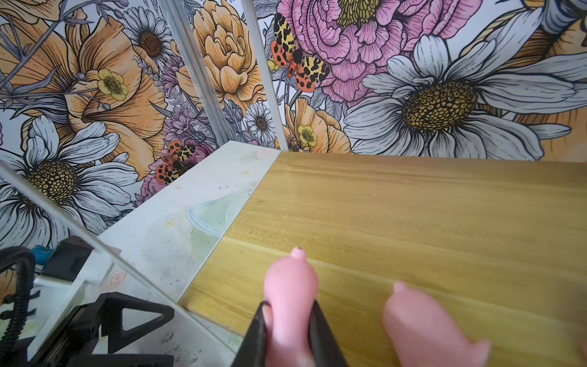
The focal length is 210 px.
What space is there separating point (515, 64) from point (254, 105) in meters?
0.534

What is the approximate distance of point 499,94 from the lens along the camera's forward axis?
304 mm

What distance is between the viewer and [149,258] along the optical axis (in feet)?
1.357

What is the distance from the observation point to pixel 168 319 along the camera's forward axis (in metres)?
0.281

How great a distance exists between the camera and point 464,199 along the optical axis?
0.166 m

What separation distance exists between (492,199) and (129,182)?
0.734 metres

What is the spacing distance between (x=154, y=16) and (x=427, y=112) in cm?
68.5

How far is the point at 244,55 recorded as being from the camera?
1.748ft

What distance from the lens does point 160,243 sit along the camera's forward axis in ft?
1.437

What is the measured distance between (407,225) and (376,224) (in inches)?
0.88

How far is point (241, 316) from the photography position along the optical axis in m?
0.136

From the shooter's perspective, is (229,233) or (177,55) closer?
(229,233)

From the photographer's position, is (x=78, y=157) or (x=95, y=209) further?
(x=95, y=209)

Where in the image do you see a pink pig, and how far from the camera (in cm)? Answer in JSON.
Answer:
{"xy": [290, 276], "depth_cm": 8.6}

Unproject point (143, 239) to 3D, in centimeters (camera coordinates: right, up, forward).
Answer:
(-32.1, -9.5, 45.7)

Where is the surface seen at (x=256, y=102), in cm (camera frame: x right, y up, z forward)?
(-9.3, 25.0, 60.6)

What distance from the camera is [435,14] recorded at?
0.295 meters

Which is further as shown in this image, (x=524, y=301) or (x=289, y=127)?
(x=289, y=127)
